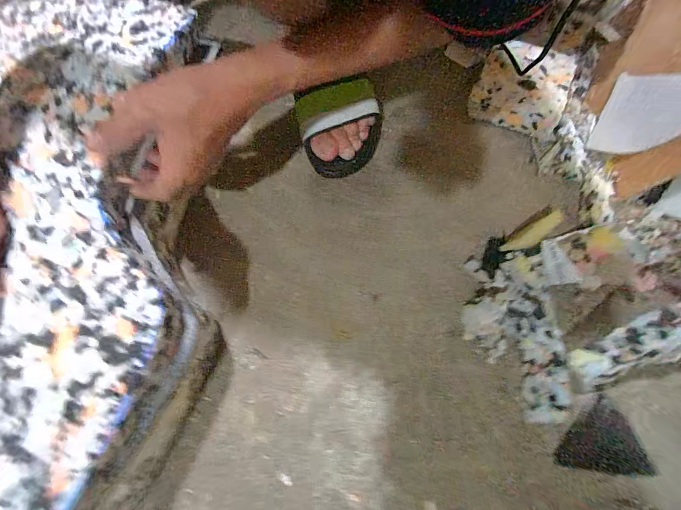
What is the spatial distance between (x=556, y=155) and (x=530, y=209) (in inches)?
3.43

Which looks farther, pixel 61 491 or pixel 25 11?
pixel 25 11

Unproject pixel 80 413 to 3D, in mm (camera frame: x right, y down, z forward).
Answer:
(-181, 111, 223)

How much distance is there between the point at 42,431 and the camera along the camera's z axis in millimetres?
220

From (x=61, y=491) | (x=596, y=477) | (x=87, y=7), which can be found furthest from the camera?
(x=87, y=7)

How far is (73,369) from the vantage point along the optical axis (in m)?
0.233

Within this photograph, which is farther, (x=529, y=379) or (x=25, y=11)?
(x=25, y=11)

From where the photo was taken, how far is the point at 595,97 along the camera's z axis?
0.420 meters

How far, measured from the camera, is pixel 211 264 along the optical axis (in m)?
0.379

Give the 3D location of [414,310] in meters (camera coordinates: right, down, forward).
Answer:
(0.081, 0.061, 0.353)

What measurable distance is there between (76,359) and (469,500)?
1.150ft

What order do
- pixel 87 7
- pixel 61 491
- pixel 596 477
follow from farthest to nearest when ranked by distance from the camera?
pixel 87 7 → pixel 596 477 → pixel 61 491

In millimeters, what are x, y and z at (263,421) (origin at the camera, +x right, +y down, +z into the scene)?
(-76, 164, 316)

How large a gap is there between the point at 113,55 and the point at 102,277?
0.239m

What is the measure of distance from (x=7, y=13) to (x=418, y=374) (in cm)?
62.6

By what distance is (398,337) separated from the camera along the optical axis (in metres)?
0.343

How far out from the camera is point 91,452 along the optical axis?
216 millimetres

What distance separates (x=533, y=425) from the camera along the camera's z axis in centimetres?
30.7

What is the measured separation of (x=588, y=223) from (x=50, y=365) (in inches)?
20.40

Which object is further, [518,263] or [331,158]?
[331,158]

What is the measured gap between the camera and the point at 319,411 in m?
0.318

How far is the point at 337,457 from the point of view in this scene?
0.995 ft

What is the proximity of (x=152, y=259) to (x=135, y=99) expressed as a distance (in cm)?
13.8
